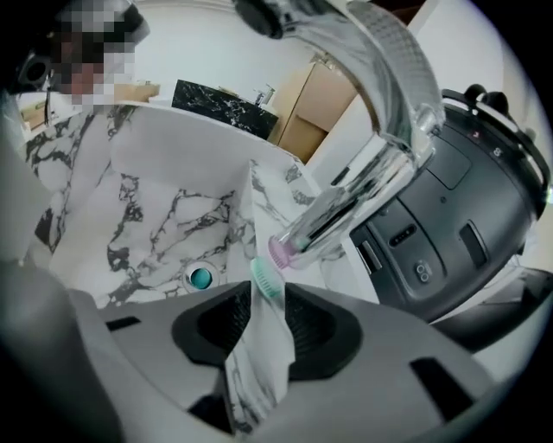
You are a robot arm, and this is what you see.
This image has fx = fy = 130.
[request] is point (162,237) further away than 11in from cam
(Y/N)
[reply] N
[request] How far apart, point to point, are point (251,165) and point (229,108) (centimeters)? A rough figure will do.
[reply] 49cm
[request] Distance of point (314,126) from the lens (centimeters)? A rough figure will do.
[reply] Roughly 50cm from the viewpoint.
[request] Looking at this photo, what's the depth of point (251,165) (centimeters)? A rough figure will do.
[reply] About 23cm.
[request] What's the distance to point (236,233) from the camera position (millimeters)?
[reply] 202mm from the camera.
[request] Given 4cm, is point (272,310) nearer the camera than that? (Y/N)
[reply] N
